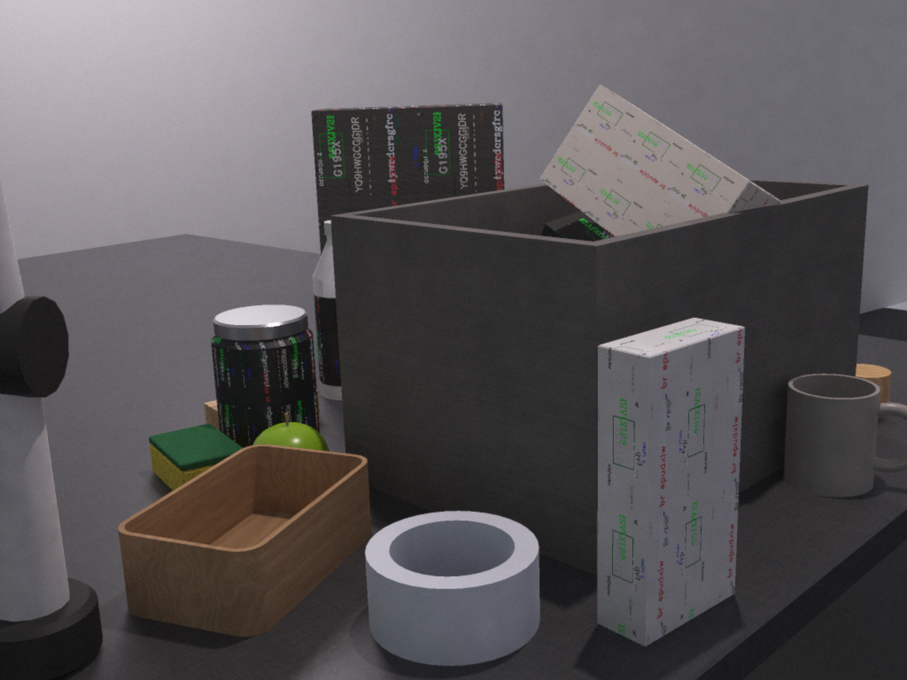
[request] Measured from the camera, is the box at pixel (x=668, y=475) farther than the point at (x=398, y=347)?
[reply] no
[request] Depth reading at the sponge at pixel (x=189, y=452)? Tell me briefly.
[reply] About 0.836m from the camera.
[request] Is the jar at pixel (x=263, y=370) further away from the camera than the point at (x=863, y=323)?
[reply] no
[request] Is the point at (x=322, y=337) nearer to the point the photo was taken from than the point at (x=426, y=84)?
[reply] yes
